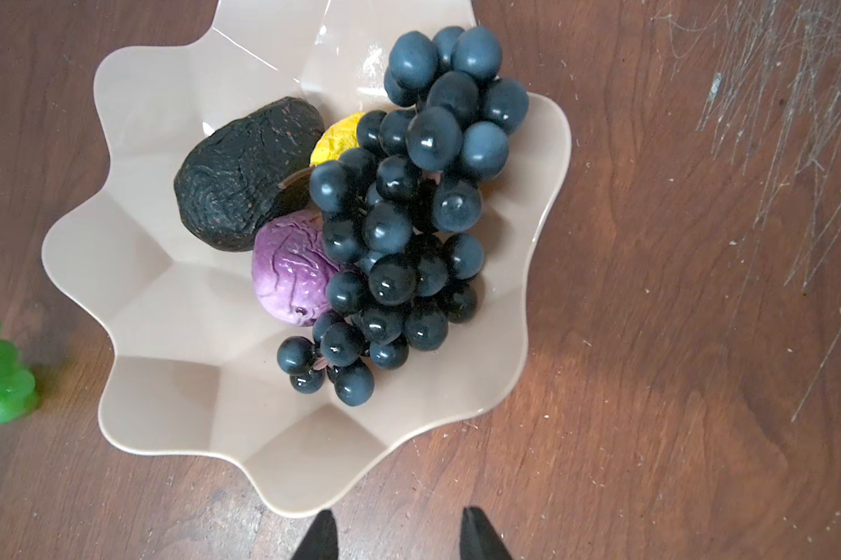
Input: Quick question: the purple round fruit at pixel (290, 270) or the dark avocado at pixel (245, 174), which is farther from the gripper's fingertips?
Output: the dark avocado
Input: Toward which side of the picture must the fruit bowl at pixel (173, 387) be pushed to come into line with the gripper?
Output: right
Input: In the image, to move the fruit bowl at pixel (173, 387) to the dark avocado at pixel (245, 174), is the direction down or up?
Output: up
